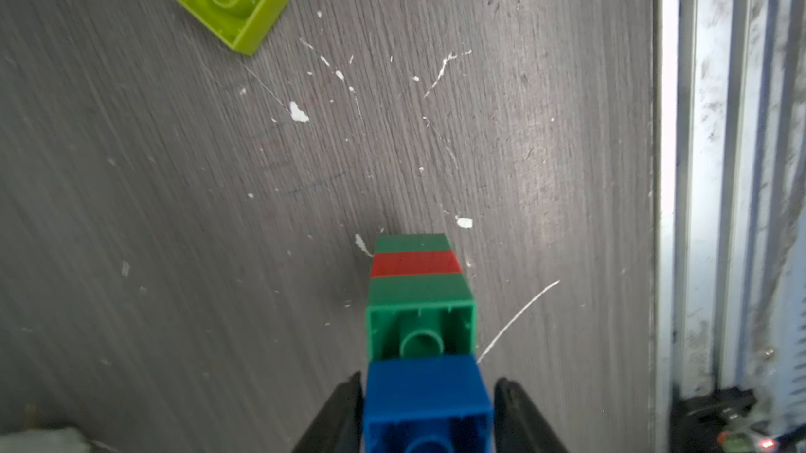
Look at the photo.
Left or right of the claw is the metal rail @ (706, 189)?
right
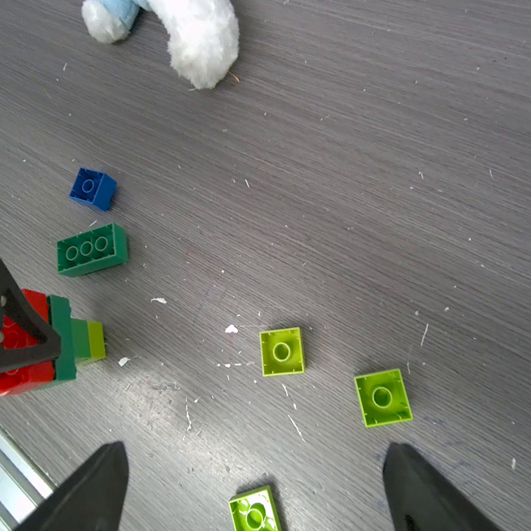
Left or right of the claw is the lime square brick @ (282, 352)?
right
